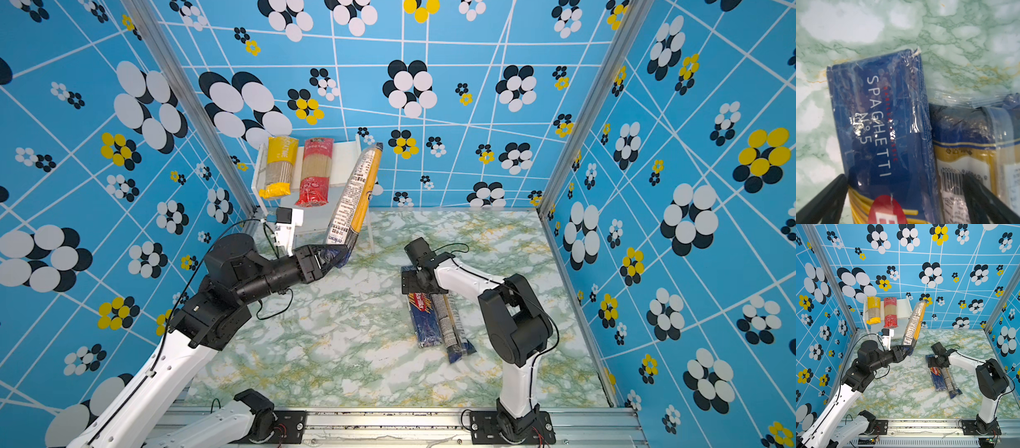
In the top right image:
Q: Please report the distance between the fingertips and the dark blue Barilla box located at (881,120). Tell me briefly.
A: Close to 4.6 centimetres.
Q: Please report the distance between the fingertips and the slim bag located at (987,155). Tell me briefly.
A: Close to 6.3 centimetres.
